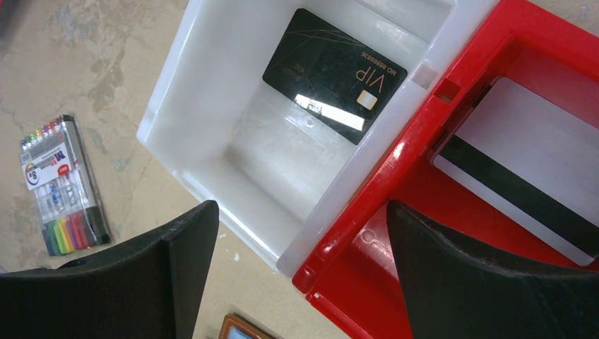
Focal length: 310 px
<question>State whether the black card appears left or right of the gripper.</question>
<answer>Right</answer>
